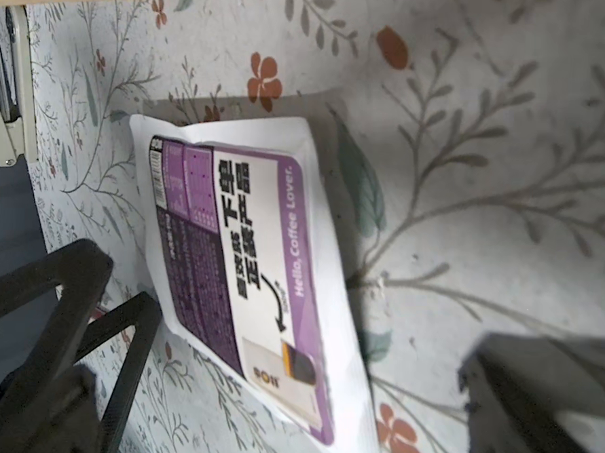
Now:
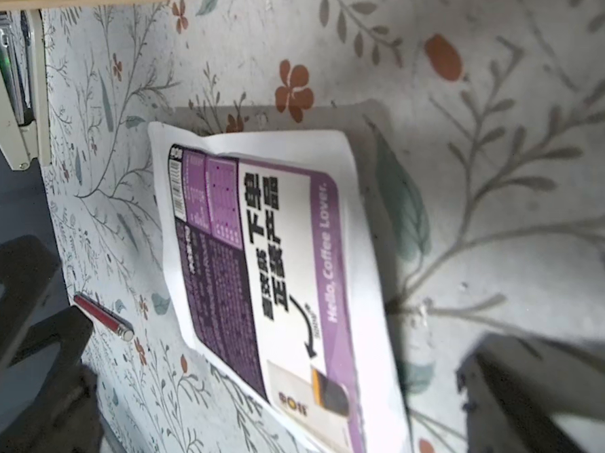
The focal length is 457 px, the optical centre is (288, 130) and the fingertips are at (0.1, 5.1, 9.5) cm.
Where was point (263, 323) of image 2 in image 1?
[238, 302]
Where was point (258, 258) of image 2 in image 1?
[232, 241]
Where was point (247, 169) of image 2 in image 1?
[221, 156]
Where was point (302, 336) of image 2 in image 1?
[273, 312]
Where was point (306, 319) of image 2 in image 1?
[276, 295]
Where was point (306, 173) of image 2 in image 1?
[274, 158]
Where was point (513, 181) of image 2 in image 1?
[453, 159]
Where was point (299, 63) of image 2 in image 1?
[268, 55]
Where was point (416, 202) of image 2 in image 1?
[372, 182]
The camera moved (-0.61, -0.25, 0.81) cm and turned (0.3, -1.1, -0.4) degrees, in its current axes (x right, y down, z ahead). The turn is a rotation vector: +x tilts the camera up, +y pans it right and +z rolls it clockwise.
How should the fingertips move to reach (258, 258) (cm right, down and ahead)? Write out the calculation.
Same point in image 1: (232, 241)
Lens distortion: small
Corrected for the turn = (232, 241) rotated by (-0.3, 1.1, 0.4) degrees = (240, 243)
Disparity in x = 240 - 258 = -18 px
Pixels from centre = 240 - 288 = -48 px
Depth = (focal length * move right - pixels from centre * move ahead) / disparity = (457 * (-0.61) - (-48) * 0.81) / (-18) = (-278.77 - (-38.88)) / (-18) = -239.89 / (-18) = 13.3 cm
Right of the camera ≈ -0.9 cm
Down from the camera ≈ 3.5 cm
From the fingertips = (right, down, depth) - fingertips = (-0.9, 3.5, 13.3) - (0.1, 5.1, 9.5) = (-1.0, -1.6, 3.8) cm
Would the fingertips close on that exact spot? no
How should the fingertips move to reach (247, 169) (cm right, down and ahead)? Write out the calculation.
Same point in image 1: (221, 156)
Lens distortion: small
Corrected for the turn = (221, 156) rotated by (-0.3, 1.1, 0.4) degrees = (230, 158)
Disparity in x = 230 - 247 = -17 px
Pixels from centre = 230 - 288 = -58 px
Depth = (focal length * move right - pixels from centre * move ahead) / disparity = (457 * (-0.61) - (-58) * 0.81) / (-17) = (-278.77 - (-46.98)) / (-17) = -231.79 / (-17) = 13.6 cm
Right of the camera = (x - centre x) * depth / focal length = (247 - 288) * 13.6 / 457 = -1.2 cm
Down from the camera = (y - centre y) * depth / focal length = (169 - 130) * 13.6 / 457 = 1.2 cm
From the fingertips = (right, down, depth) - fingertips = (-1.2, 1.2, 13.6) - (0.1, 5.1, 9.5) = (-1.3, -3.9, 4.1) cm
Would the fingertips close on that exact spot? no
